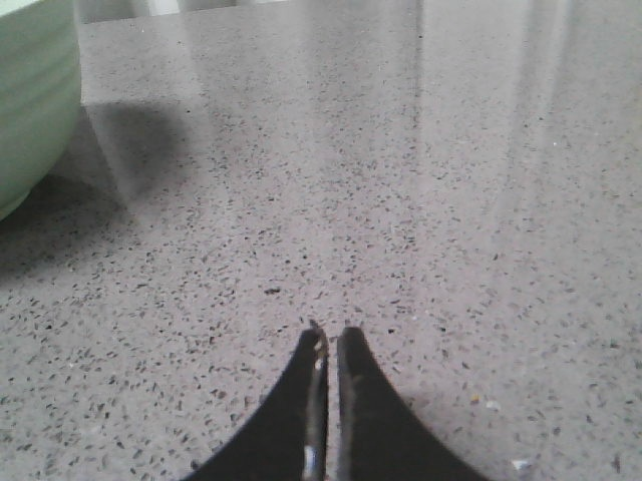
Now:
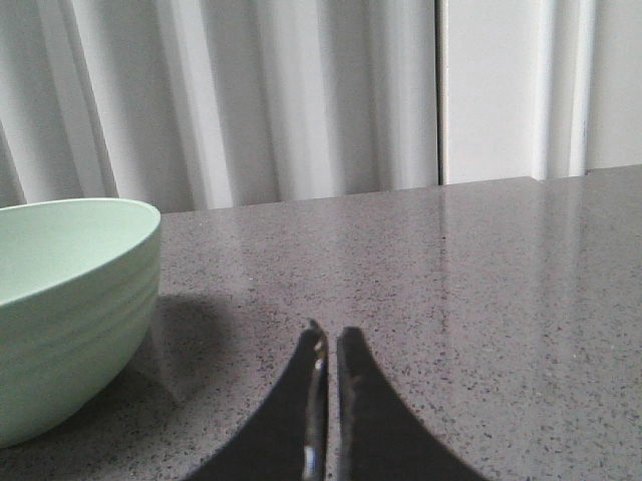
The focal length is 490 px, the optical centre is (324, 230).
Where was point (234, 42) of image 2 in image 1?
out of view
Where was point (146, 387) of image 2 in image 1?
[85, 190]
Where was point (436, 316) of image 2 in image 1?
[408, 113]
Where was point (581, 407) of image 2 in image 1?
[557, 190]
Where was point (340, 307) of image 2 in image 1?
[302, 108]
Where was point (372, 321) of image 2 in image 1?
[337, 120]
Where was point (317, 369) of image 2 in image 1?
on the gripper
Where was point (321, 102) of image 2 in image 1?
out of view
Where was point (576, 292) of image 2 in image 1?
[562, 84]
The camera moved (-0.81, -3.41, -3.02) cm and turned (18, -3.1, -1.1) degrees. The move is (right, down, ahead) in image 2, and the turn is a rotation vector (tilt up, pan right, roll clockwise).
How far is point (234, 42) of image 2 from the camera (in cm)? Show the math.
Same point in image 1: out of view, so can't triangulate
Estimated depth ~ 62.2 cm
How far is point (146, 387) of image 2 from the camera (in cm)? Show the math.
Same point in image 1: (85, 190)
Lens distortion: small
With the camera's turn undone = (85, 190) rotated by (-18, 3.1, 1.1) degrees = (112, 341)
Disparity in y = 341 - 387 = -46 px
Pixels from centre = 341 - 230 = 111 px
Depth = (focal length * move down - pixels from centre * move ahead) / disparity = (490 * (-3.41) - 111 * (-3.02)) / (-46) = (-1670.9 - (-335.22)) / (-46) = -1335.68 / (-46) = 29.0 cm
